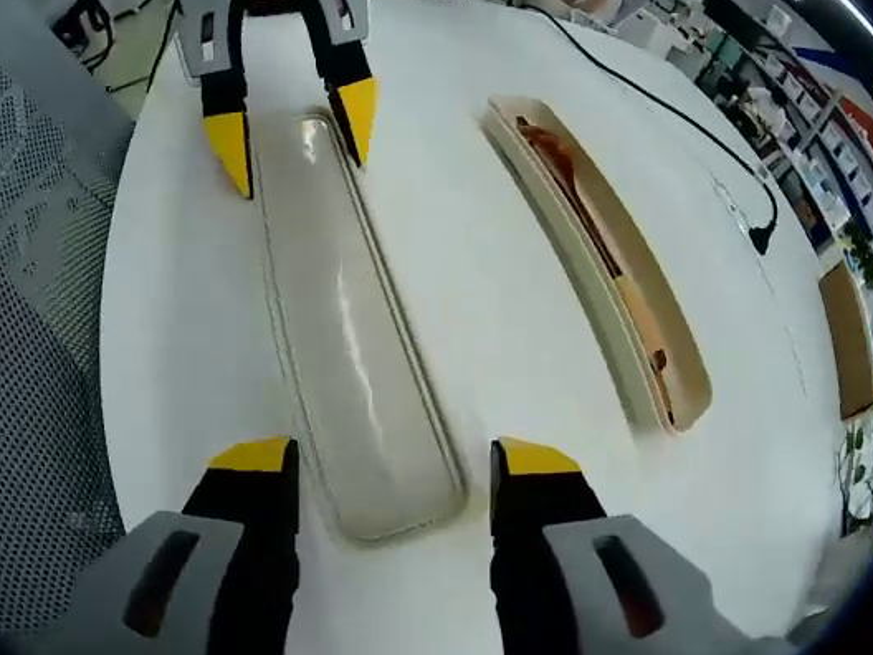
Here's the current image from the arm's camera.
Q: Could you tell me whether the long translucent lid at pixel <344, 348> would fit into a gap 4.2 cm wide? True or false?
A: false
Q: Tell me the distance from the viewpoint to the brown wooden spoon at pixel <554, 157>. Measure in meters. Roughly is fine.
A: That's 0.20 m.
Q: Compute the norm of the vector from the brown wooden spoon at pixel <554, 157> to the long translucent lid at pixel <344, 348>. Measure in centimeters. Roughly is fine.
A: I get 18 cm.
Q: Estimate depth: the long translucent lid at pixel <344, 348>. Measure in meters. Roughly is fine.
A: The camera is 0.14 m from the long translucent lid at pixel <344, 348>.
